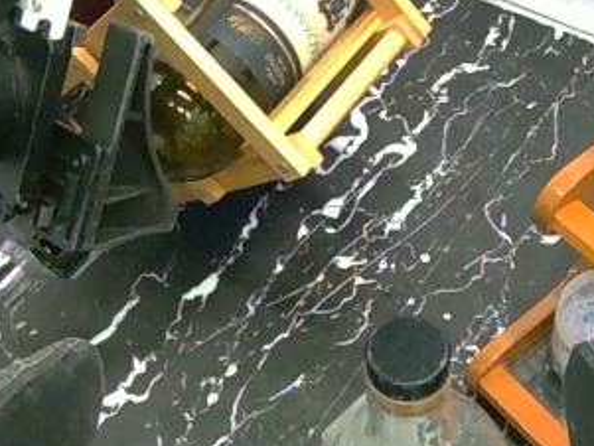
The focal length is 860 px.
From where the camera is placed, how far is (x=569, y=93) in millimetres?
668

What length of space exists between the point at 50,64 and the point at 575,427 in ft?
0.949

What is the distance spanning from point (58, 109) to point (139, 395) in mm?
243

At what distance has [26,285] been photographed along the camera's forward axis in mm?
625

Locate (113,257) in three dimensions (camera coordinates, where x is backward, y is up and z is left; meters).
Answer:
(-0.631, -0.025, 0.130)

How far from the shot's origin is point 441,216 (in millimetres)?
615

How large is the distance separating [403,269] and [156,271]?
0.175 metres

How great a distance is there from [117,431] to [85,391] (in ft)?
1.398

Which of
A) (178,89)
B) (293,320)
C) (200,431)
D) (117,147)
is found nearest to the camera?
(117,147)

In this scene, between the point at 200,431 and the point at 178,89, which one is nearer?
the point at 178,89

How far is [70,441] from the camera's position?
137mm

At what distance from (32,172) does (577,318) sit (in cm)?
30.0

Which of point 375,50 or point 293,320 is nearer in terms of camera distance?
point 375,50

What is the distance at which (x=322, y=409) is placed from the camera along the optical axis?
54.1cm

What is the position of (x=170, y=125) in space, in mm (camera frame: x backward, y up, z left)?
(-473, 52, 67)

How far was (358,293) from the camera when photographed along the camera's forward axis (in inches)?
23.10

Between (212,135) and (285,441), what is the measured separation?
0.197 metres

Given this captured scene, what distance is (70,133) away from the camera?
1.268 feet

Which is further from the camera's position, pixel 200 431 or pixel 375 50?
pixel 200 431

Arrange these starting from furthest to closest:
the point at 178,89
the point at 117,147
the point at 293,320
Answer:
the point at 293,320, the point at 178,89, the point at 117,147

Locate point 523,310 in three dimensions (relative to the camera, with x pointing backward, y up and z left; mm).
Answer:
(-561, -59, -153)

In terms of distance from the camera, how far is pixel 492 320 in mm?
561

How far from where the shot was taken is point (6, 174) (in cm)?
38.4
